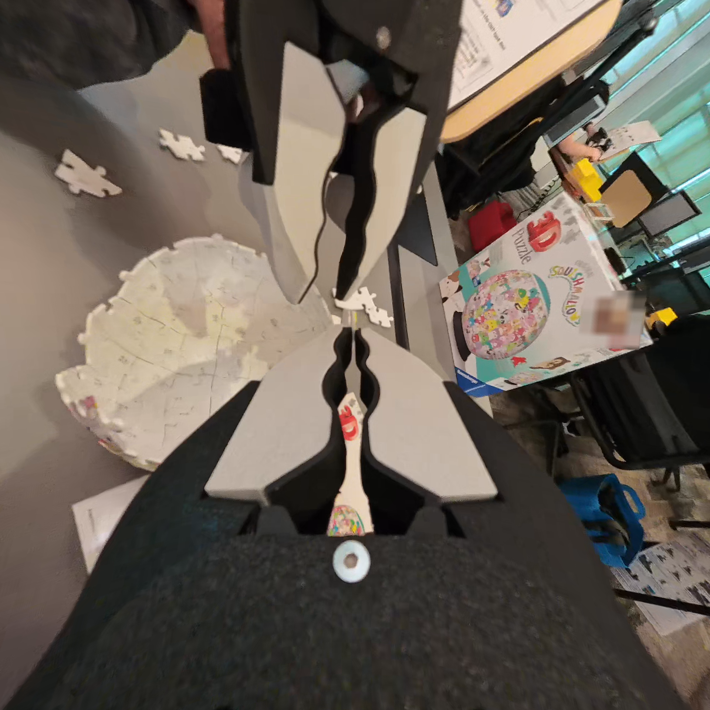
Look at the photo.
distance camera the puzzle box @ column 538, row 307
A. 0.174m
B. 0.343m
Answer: B
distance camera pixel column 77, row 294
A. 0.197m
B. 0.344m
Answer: A
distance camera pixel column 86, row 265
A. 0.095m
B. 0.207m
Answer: B
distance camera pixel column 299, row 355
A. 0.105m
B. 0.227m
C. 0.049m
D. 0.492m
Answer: A
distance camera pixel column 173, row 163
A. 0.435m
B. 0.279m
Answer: B
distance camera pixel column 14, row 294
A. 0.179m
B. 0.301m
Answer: A
